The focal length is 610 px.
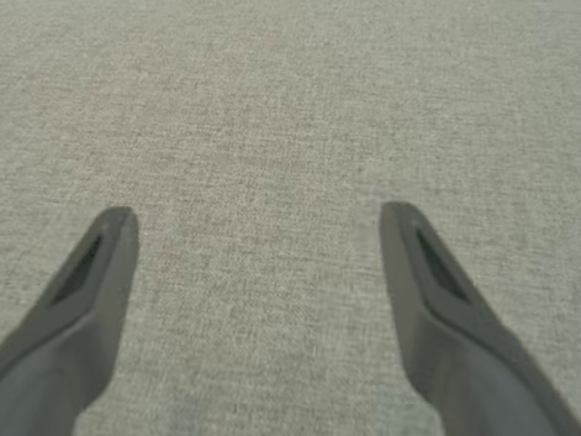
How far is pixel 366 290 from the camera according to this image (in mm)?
160

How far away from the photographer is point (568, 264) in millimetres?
167

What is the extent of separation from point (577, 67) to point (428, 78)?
0.191 feet

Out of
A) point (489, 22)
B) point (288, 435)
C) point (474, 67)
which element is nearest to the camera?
point (288, 435)

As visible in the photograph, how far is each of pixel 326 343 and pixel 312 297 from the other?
1.4cm

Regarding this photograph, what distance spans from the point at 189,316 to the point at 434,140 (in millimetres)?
101

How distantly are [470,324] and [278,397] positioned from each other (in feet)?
0.220

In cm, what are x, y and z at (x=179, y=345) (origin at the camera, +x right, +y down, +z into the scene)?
(-2.7, 3.1, 14.8)

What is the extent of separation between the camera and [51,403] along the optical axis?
7.1cm

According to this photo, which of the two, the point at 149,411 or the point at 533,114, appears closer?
the point at 149,411

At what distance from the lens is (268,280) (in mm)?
161

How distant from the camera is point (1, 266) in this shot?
0.535 feet

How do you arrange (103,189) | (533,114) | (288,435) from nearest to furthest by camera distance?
(288,435) → (103,189) → (533,114)

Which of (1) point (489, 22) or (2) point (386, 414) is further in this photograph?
(1) point (489, 22)

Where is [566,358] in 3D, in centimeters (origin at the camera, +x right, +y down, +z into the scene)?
(6.3, 3.2, 14.8)

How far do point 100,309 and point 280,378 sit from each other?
0.222ft

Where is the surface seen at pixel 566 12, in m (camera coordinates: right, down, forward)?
(0.123, -0.091, 0.276)

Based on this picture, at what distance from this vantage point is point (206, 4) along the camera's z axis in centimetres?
28.0

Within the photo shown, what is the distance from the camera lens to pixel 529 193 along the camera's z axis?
18.5 cm

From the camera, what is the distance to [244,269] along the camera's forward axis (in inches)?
6.42

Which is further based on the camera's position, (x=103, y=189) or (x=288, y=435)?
(x=103, y=189)

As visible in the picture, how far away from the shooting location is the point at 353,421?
5.37 inches

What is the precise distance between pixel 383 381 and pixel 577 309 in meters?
0.054
